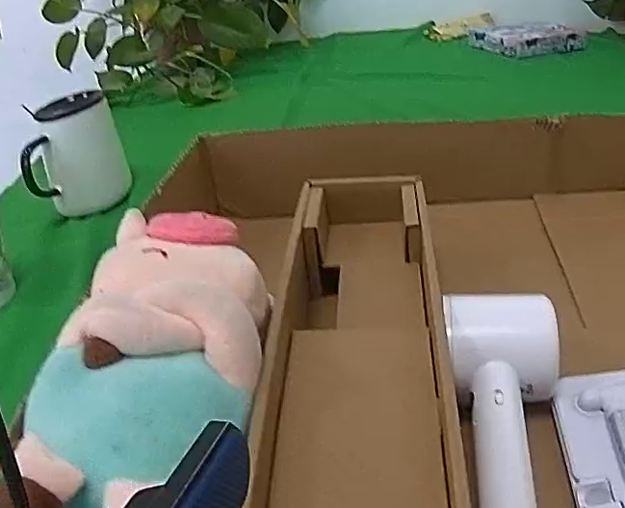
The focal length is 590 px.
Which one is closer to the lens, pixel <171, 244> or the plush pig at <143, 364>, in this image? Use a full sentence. When pixel <171, 244> and the plush pig at <143, 364> are compared by distance to the camera, the closer is the plush pig at <143, 364>.
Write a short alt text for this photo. A plush pig and a white hair dryer lie in a cardboard box on a green-covered table.
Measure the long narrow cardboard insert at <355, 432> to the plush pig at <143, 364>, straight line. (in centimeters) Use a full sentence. The Euclidean distance from the long narrow cardboard insert at <355, 432> to the plush pig at <143, 364> measures 8.8 cm.
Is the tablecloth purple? No, the tablecloth is green.
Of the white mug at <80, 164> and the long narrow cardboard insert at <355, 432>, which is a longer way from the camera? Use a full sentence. Of the pair the white mug at <80, 164> and the long narrow cardboard insert at <355, 432>, the one farther out is the white mug.
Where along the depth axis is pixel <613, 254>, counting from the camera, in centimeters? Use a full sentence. The camera is separated from pixel <613, 254> by 37.5 cm.
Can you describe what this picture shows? An open cardboard box on a green cloth holds a plush pig, a cardboard insert and a white hair dryer, with a white mug and a leafy plant nearby.
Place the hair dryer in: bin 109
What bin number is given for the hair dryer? Bin 109
